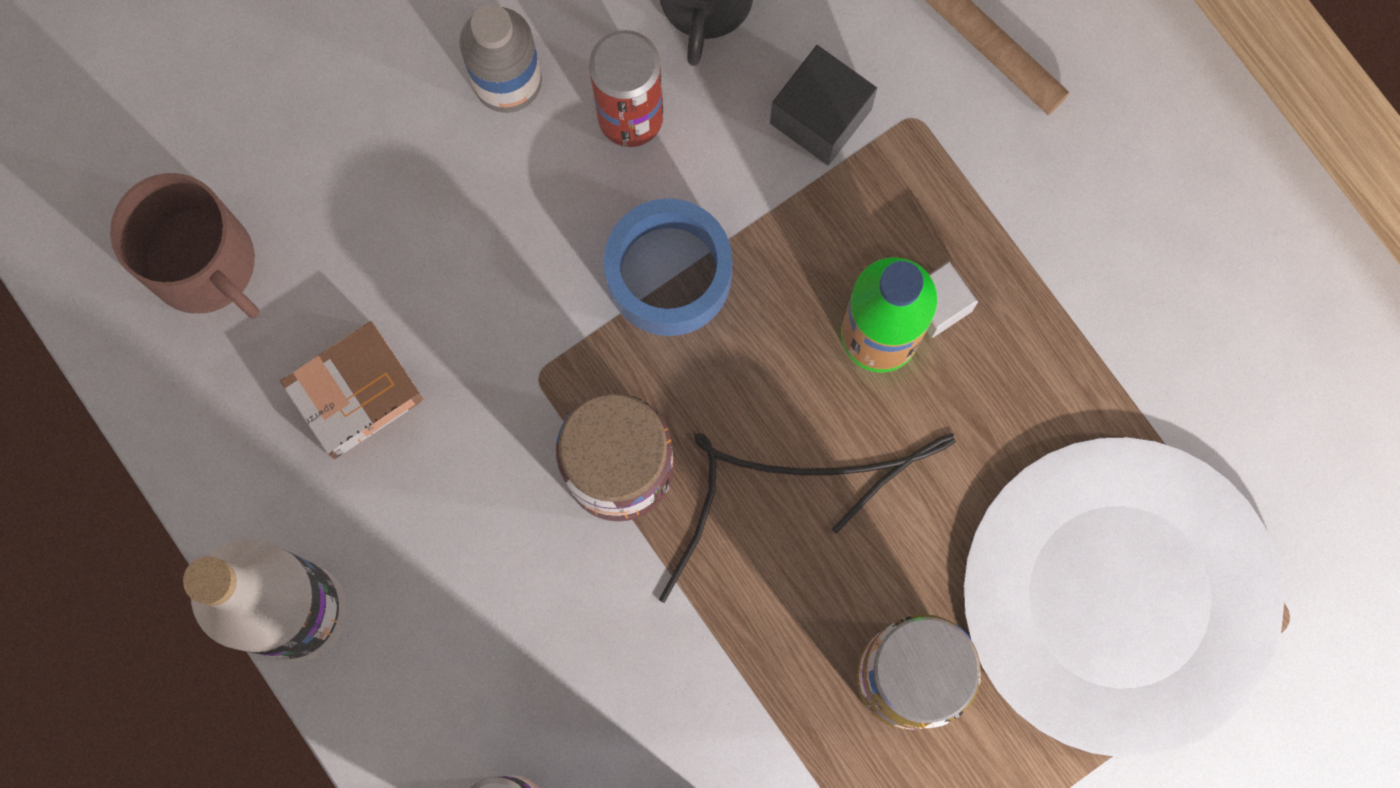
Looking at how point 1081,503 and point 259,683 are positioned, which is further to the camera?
point 259,683

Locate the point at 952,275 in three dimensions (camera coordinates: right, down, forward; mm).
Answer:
(195, -92, 1612)

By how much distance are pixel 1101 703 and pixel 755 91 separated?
553 mm

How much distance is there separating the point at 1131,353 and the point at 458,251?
1.764ft

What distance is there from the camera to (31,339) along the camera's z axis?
252.4 cm

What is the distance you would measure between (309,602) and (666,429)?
28.6cm

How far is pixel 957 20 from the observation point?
1666 millimetres

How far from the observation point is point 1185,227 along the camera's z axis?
65.30 inches

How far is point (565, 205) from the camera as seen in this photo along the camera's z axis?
166.3 cm

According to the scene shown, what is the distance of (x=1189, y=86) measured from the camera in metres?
1.678

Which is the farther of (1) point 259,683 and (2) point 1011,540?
(1) point 259,683

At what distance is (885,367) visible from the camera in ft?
5.307

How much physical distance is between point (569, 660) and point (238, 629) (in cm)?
29.8

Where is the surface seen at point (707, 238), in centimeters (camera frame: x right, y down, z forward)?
(0.6, -12.2, 163.0)

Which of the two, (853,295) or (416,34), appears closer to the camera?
(853,295)

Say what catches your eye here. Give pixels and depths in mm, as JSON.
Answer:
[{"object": "mug", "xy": [705, 20], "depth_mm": 1644}, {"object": "jar", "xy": [919, 673], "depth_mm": 1457}]

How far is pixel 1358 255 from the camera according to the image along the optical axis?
1655 millimetres

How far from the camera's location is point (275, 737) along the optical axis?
244.3 centimetres
